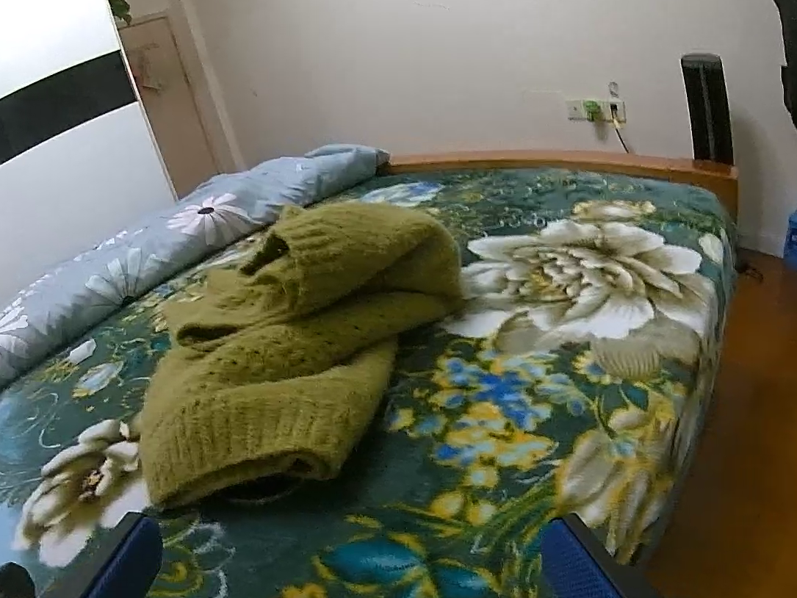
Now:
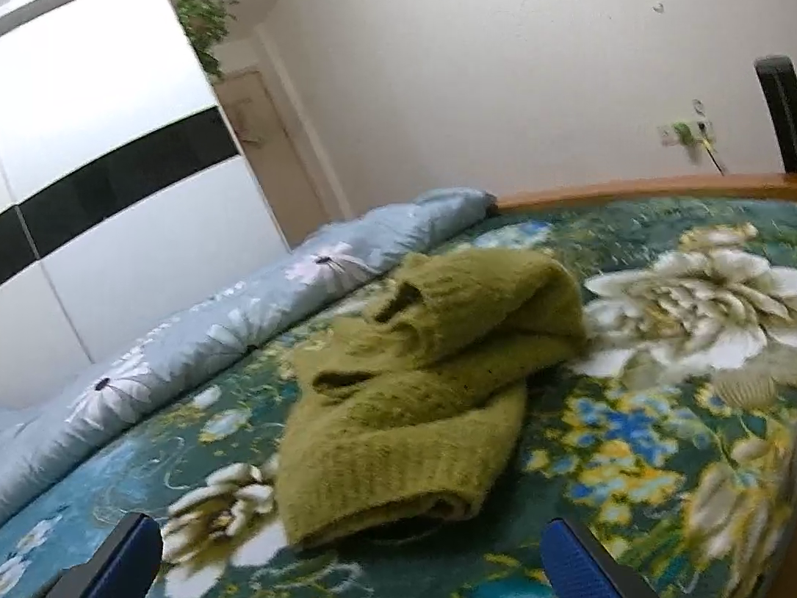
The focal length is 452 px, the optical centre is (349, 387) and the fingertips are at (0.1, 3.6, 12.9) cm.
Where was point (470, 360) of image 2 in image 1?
[337, 315]
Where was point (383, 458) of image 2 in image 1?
[240, 414]
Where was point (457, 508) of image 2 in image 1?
[316, 467]
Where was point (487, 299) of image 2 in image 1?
[357, 253]
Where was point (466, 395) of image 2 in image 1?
[330, 351]
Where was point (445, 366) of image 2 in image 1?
[310, 321]
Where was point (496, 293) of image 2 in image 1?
[366, 248]
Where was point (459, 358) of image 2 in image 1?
[325, 313]
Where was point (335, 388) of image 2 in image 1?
[199, 342]
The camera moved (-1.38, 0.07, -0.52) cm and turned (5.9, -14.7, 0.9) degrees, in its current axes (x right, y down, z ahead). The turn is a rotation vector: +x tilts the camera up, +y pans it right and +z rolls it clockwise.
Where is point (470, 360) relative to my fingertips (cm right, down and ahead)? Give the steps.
In image 1: (337, 315)
Lens distortion: too large to triangulate
Depth by eye ~ 27.5 cm
Right of the camera ~ 7.6 cm
Down from the camera ~ -1.7 cm
From the fingertips = (right, down, depth) - fingertips = (7.6, -1.7, 27.5) - (0.1, 3.6, 12.9) = (7.5, -5.3, 14.6) cm
Would the fingertips close on that exact spot? no
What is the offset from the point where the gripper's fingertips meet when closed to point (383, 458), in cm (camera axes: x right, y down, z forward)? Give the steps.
In image 1: (240, 414)
Lens distortion: too large to triangulate
Depth by eye ~ 22.6 cm
Right of the camera = (x - centre x) * depth / focal length = (383 - 349) * 22.6 / 452 = 1.7 cm
Down from the camera = (y - centre y) * depth / focal length = (458 - 387) * 22.6 / 452 = 3.6 cm
From the fingertips = (right, down, depth) - fingertips = (1.7, 3.6, 22.6) - (0.1, 3.6, 12.9) = (1.6, 0.0, 9.7) cm
Would the fingertips close on that exact spot? no
